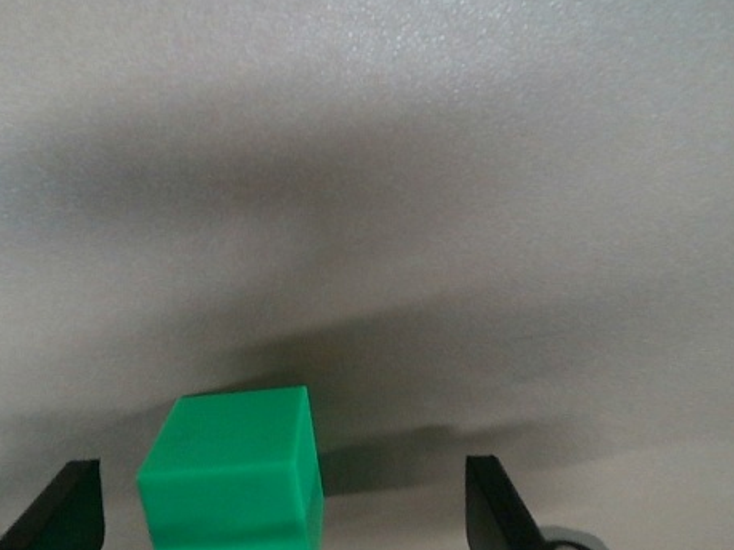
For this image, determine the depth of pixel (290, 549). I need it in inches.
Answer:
Approximately 5.4 in.
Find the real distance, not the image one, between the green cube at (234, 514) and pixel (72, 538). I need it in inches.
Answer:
Around 1.4 in, point to point.
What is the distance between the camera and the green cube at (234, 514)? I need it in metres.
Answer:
0.136 m from the camera.
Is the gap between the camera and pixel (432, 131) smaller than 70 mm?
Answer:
nope
